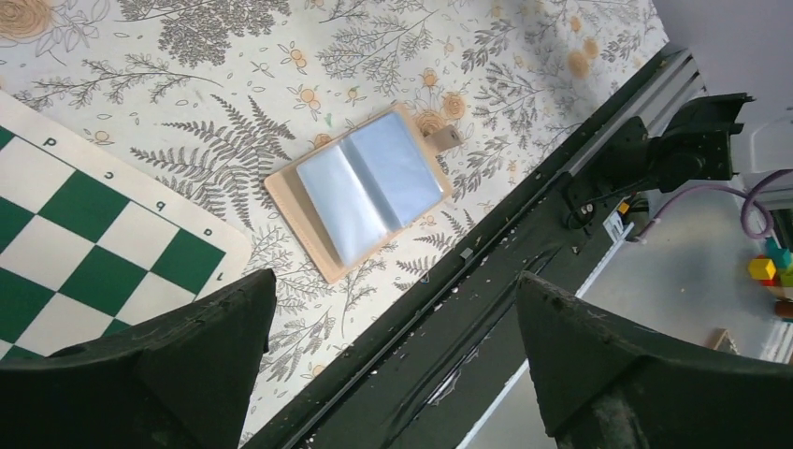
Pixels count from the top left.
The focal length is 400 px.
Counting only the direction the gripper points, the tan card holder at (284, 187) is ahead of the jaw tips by 15.5cm.
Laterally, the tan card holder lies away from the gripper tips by 9.1cm left.
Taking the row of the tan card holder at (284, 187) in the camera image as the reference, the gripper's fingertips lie below it.
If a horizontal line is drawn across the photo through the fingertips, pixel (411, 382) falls below it.
